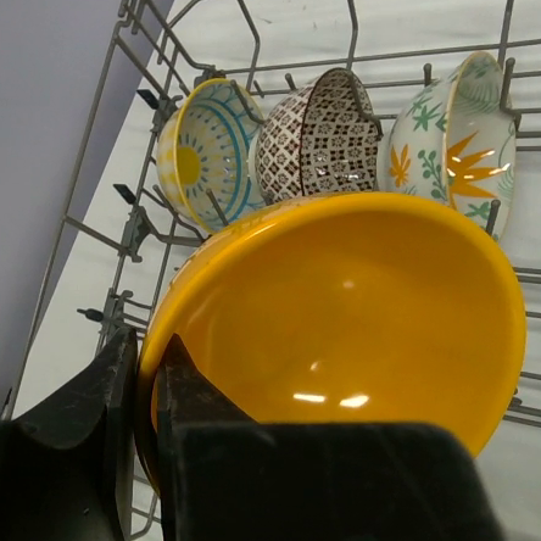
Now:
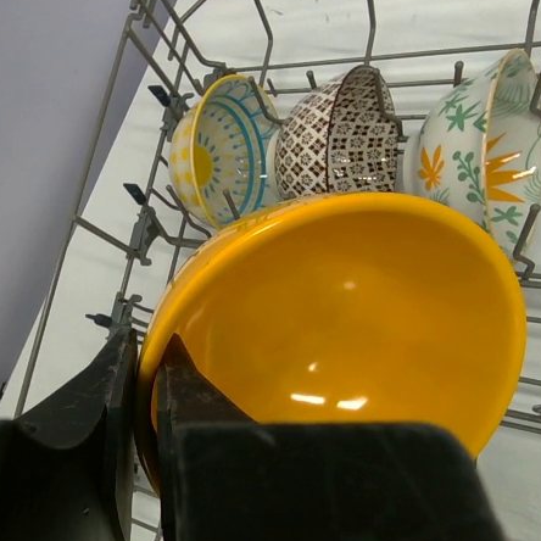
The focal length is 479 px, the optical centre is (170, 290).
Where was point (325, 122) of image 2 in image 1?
[299, 123]
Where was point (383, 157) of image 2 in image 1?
[363, 156]
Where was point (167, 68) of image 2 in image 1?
[156, 72]
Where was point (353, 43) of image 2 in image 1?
[338, 44]
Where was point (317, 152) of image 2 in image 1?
[291, 152]
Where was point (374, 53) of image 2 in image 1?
[357, 54]
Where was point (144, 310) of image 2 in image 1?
[135, 305]
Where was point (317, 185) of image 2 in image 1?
[292, 184]
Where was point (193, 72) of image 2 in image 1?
[182, 75]
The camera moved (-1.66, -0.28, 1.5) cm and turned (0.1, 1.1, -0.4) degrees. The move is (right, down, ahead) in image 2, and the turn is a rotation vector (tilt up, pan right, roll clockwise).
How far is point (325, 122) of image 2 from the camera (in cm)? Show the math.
In image 1: (299, 123)
Lens distortion: small
Without the rotation = (299, 123) rotated by (-0.1, -1.1, 0.4) degrees = (290, 126)
Shift in x = 290 - 325 = -35 px
Pixels from centre = 290 - 170 = 120 px
Depth = (focal length * move right - pixels from centre * move ahead) / shift = (479 * (-1.66) - 120 * 1.5) / (-35) = (-795.14 - 180) / (-35) = -975.14 / (-35) = 27.9 cm
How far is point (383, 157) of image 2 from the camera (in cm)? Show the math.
In image 1: (363, 156)
Lens distortion: small
Without the rotation = (363, 156) rotated by (-0.1, -1.1, 0.4) degrees = (353, 159)
Shift in x = 353 - 383 = -30 px
Pixels from centre = 353 - 170 = 183 px
Depth = (focal length * move right - pixels from centre * move ahead) / shift = (479 * (-1.66) - 183 * 1.5) / (-30) = (-795.14 - 274.5) / (-30) = -1069.64 / (-30) = 35.7 cm
